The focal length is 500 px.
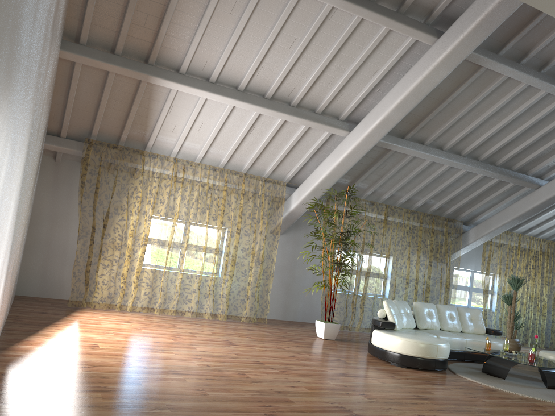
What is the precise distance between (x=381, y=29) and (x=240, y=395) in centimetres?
478

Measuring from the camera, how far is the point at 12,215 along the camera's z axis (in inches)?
120

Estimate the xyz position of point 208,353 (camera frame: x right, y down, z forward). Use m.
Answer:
(-0.75, 1.59, 5.49)

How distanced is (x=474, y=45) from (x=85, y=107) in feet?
17.6

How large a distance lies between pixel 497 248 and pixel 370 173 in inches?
386

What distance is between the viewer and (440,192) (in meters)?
10.1

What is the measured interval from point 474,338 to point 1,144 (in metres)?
7.66

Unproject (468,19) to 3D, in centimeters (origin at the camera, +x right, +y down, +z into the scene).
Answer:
(222, -219, 587)

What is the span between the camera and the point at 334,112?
781cm

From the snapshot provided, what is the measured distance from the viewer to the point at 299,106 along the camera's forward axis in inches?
301

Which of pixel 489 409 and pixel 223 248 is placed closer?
pixel 489 409

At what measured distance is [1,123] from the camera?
1.53 metres

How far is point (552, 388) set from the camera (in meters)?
6.47

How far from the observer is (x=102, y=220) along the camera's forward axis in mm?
15303

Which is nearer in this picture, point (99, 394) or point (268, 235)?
point (99, 394)

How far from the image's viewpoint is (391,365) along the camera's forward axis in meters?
6.44

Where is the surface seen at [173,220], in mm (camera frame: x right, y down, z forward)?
(-3070, 360, 14829)

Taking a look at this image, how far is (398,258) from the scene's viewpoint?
42.6 ft

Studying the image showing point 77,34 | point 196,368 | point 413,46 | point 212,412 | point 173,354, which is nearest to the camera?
point 212,412

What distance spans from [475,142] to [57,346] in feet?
23.5

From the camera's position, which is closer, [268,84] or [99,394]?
[99,394]

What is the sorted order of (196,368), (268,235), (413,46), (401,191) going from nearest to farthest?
(196,368), (413,46), (401,191), (268,235)

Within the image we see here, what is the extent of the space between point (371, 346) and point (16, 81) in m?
6.14
